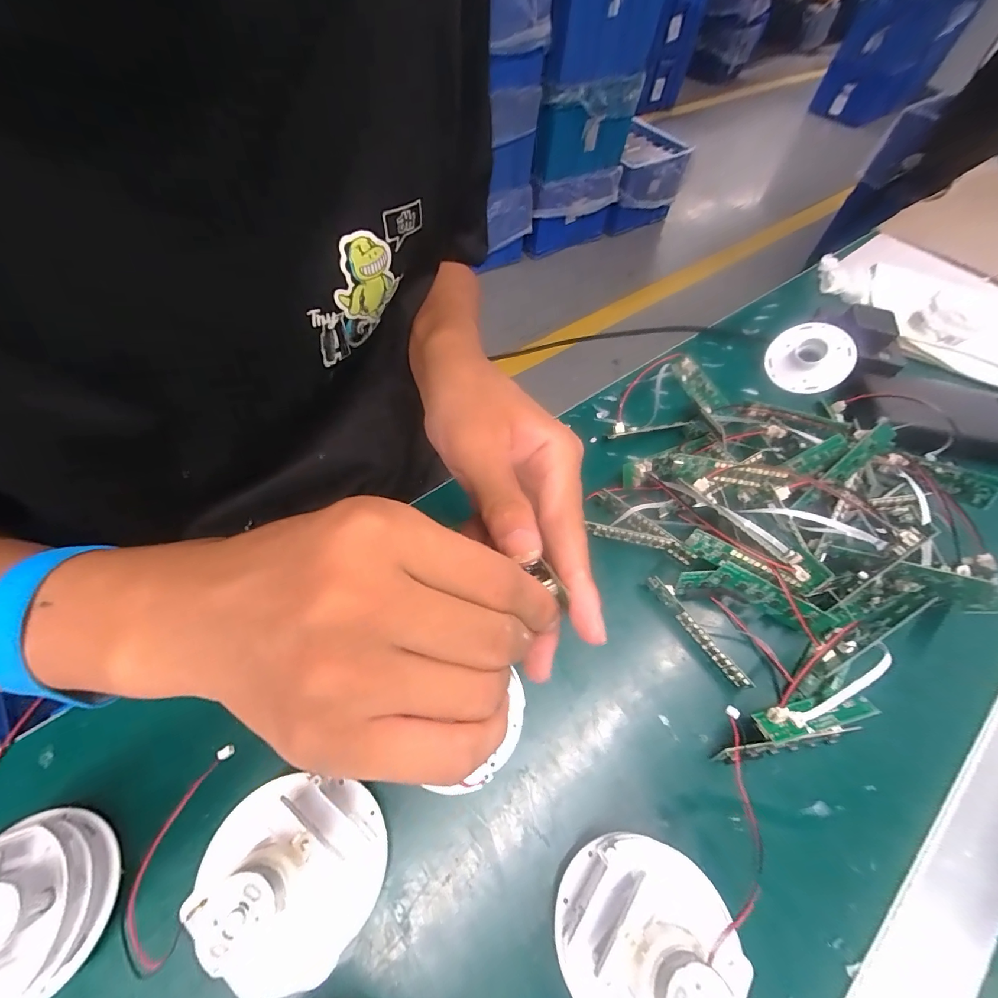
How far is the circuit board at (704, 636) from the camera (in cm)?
27.0
